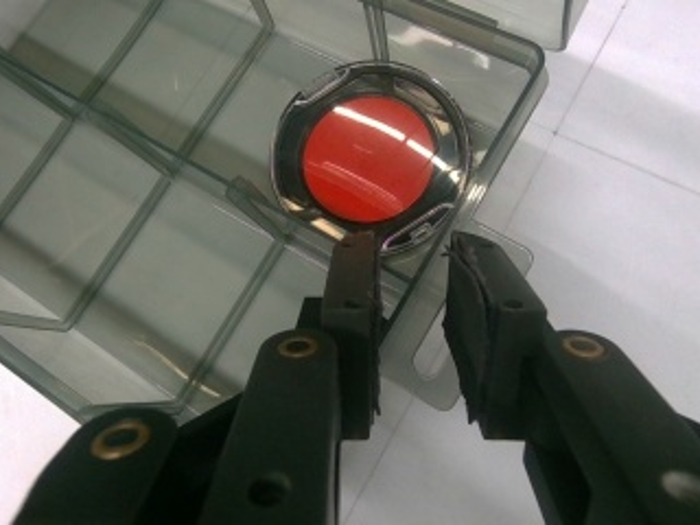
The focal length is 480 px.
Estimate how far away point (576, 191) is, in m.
0.145
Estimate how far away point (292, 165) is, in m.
0.145
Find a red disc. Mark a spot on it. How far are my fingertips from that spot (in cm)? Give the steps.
Where the fingertips would meet: at (413, 290), depth: about 11.2 cm
Red disc: at (368, 154), depth: about 14.3 cm
Ahead = object depth - fingertip depth = 14.3 - 11.2 = 3.1 cm
Right of the fingertips: about -1.1 cm
Down from the fingertips: about -3.9 cm
Distance = sqrt(ahead^2 + right^2 + down^2) = sqrt(3.1^2 + (-1.1)^2 + (-3.9)^2) = 5.1 cm
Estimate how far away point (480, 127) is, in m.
0.152
